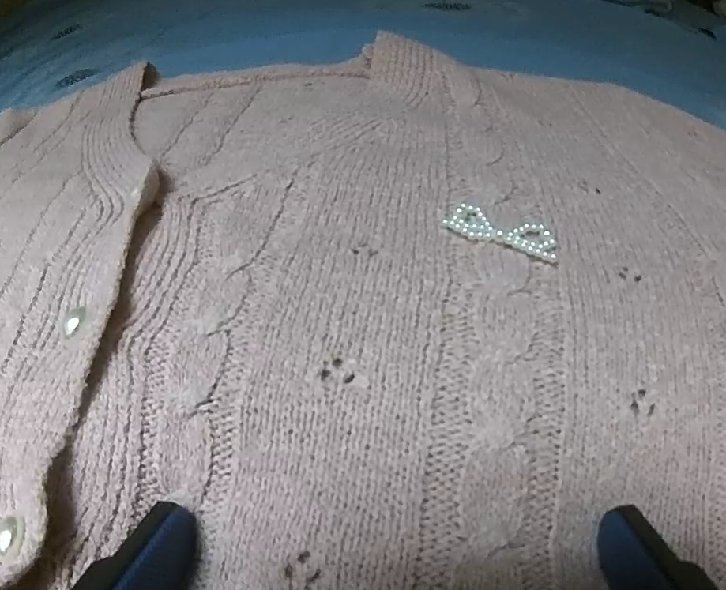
Question: Please compare the beaded bow at [502, 233] and the pink knitted cardigan at [384, 336] and say which is nearer to the camera.
Answer: the pink knitted cardigan

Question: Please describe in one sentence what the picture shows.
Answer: A pale pink knitted cardigan with a bow decoration and shiny buttons lies spread out on a blue fabric surface, with two dark gripper tips at the bottom edge.

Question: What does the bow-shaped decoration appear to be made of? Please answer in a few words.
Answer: Small pearl-like beads

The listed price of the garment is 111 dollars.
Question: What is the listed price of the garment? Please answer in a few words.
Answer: 111 dollars

Question: what is distance of the blue bedsheet at [289, 28] to the camera
Answer: 14.0in

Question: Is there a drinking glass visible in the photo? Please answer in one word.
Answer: No

Question: I'm trying to figure out if pixel [434, 231] or pixel [549, 314] is closer to the camera. Which?
Answer: pixel [549, 314]

